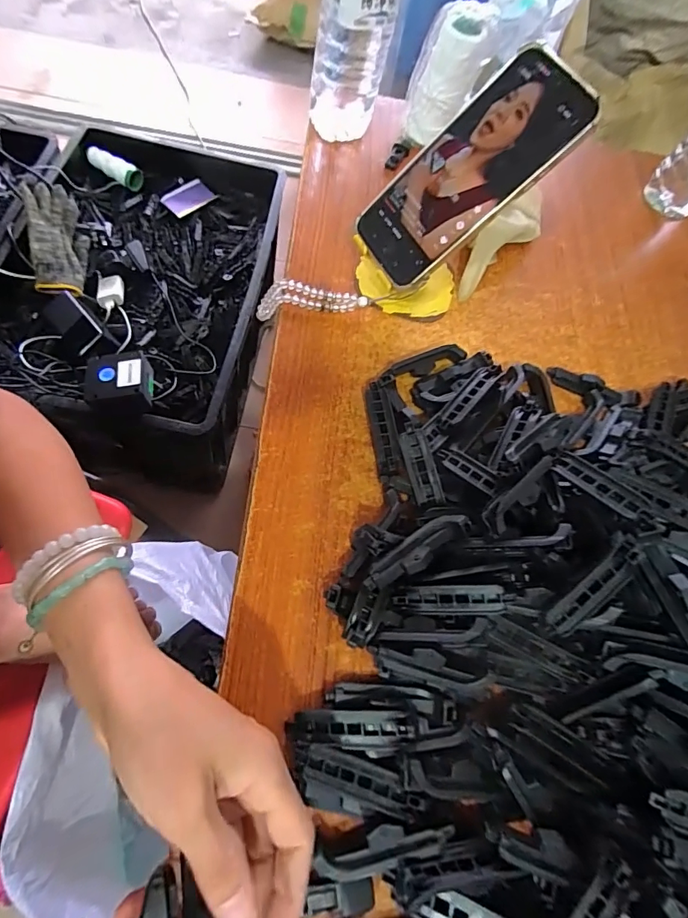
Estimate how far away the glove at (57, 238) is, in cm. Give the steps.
Opposite edges: (56, 184), (75, 296)
Real size across the line of sight ≈ 19.3 cm
Apparent size = sqrt((75 - 56)^2 + (296 - 184)^2) = 114 px
Focal length ≈ 440 px
Distance = focal length * real size / apparent size = 440 * 19.3 / 114 = 74.5 cm
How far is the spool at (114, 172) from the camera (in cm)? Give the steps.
Opposite edges: (86, 150), (143, 184)
Real size across the line of sight ≈ 12.9 cm
Apparent size = sqrt((143 - 86)^2 + (184 - 150)^2) = 66 px
Distance = focal length * real size / apparent size = 440 * 12.9 / 66 = 86.0 cm
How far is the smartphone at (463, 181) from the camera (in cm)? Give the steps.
Opposite edges: (379, 267), (573, 72)
Real size across the line of sight ≈ 20.5 cm
Apparent size = sqrt((573 - 379)^2 + (267 - 72)^2) = 275 px
Distance = focal length * real size / apparent size = 440 * 20.5 / 275 = 32.8 cm
